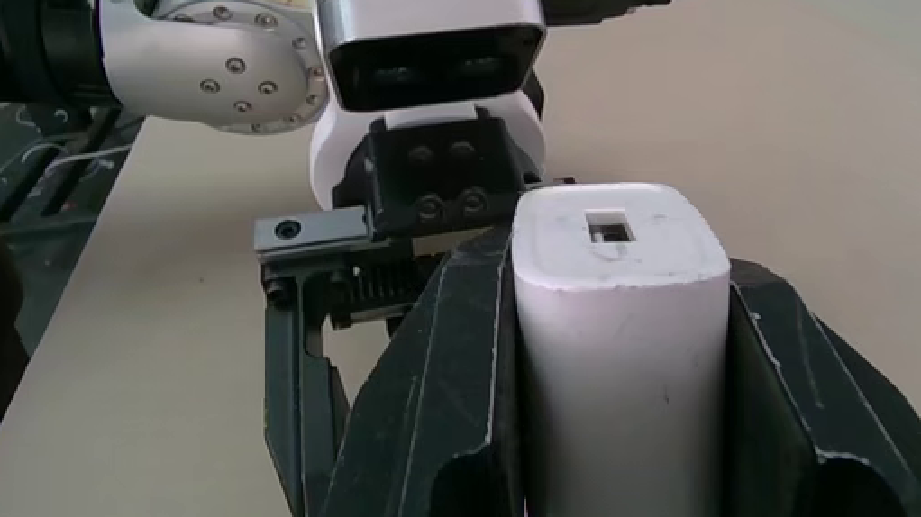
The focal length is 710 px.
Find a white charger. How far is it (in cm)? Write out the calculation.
Location: (619, 263)
Endpoints: (530, 398), (721, 393)
Size in pixels = sqrt((721 - 530)^2 + (398 - 393)^2) = 191 px
Physical size ≈ 2.0 cm
Distance = focal length * physical size / size in pixels = 710 * 2.0 / 191 = 7.4 cm
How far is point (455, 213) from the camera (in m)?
0.163
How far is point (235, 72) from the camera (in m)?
0.225
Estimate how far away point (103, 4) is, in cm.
21.7
